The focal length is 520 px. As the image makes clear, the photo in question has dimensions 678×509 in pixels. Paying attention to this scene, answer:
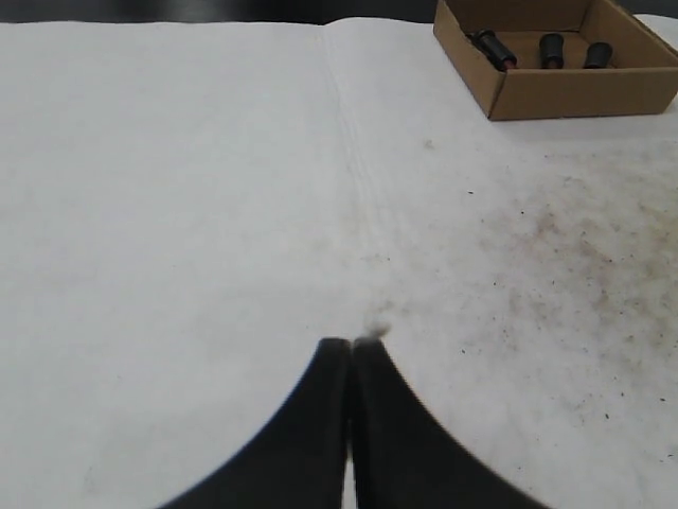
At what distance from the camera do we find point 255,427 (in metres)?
0.221

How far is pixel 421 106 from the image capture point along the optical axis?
1.331 ft

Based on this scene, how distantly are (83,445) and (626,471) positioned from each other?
0.223m

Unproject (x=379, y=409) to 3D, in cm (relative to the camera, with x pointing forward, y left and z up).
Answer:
(8.5, -0.6, -2.9)

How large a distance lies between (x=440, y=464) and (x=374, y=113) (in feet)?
1.134

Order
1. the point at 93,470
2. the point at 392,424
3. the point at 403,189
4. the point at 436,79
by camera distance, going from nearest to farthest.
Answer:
1. the point at 392,424
2. the point at 93,470
3. the point at 403,189
4. the point at 436,79

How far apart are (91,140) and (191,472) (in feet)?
0.768

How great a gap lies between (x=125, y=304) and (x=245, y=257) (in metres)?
0.064

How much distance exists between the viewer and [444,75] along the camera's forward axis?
17.43 inches

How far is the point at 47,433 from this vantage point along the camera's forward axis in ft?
0.703

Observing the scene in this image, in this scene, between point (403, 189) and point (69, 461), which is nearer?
point (69, 461)

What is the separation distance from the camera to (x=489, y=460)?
219mm

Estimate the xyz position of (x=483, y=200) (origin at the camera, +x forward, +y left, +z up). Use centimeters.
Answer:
(33.3, -9.1, 1.9)

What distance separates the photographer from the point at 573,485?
0.704ft

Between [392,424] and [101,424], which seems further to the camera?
[101,424]

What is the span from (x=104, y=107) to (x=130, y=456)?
0.843ft

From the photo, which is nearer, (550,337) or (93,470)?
(93,470)

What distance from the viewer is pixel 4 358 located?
0.235 metres

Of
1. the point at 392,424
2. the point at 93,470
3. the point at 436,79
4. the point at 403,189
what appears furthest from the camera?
the point at 436,79

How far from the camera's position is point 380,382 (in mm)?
94

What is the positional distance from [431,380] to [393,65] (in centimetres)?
29.6

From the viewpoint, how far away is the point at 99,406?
0.223 meters

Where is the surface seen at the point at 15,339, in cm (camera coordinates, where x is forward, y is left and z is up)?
(24.2, 14.9, -5.0)
